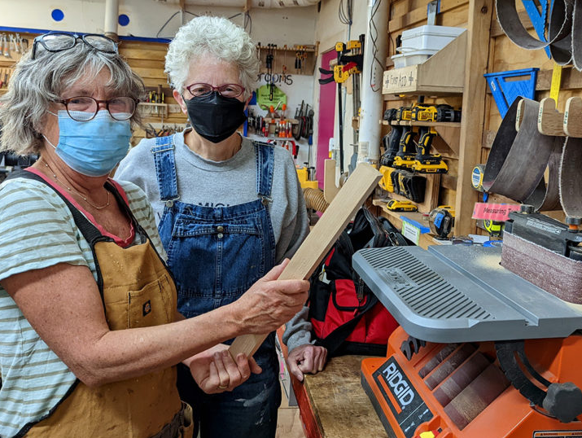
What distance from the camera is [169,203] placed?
1453 mm

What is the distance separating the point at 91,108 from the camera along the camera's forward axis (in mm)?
1091

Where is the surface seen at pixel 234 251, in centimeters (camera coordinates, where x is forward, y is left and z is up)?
(147, 16, -9)

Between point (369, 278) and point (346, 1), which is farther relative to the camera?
point (346, 1)

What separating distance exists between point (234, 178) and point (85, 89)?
0.52 metres

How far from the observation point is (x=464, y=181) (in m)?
2.23

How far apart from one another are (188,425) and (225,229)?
20.0 inches

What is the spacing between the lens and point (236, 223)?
1.47m

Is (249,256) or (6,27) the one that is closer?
(249,256)

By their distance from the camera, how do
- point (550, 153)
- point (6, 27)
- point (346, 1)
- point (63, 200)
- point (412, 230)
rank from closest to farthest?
point (63, 200) < point (550, 153) < point (412, 230) < point (346, 1) < point (6, 27)

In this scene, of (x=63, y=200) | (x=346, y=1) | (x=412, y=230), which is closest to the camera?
(x=63, y=200)

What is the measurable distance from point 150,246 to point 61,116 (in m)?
0.33

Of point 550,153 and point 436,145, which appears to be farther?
point 436,145

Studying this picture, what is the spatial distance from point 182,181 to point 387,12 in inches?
98.1

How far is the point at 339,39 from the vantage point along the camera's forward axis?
5021 mm

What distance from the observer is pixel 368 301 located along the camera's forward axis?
1.54m

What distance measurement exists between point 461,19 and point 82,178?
208 centimetres

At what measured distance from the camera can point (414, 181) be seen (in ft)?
9.12

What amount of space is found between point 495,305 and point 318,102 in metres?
5.36

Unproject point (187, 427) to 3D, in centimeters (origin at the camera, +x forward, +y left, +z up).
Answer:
(134, 26, -52)

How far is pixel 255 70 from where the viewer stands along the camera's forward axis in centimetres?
153

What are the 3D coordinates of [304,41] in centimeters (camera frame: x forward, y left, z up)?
(633, -16, 223)

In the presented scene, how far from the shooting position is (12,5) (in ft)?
19.2
